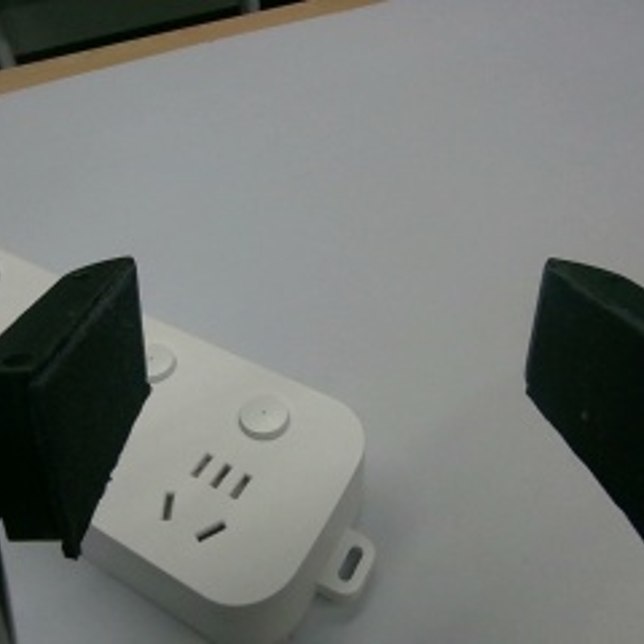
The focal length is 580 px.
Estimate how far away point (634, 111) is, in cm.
38.3
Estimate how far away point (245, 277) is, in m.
0.265
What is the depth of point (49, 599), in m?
0.166
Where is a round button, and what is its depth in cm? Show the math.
Position in the image: (264, 414)
Edges: (249, 434), (279, 404)
Apparent span = √((279 - 249)² + (434 - 404)²) = 42 px
Real span ≈ 1.3 cm
Depth = focal length × real span / apparent span = 580 × 1.3 / 42 = 18.0 cm
